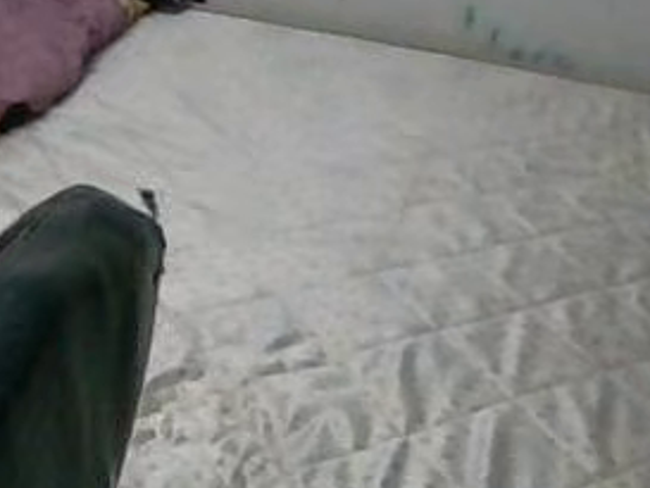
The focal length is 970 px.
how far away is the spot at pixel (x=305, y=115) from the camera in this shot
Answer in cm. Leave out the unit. 114.0
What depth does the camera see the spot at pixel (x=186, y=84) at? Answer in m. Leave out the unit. 1.194
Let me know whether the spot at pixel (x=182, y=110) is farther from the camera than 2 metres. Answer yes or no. No
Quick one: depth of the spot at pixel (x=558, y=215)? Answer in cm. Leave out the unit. 98.4
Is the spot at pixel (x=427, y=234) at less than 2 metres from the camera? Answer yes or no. Yes
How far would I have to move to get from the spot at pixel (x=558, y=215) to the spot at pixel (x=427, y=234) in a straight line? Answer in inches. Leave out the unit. 6.0
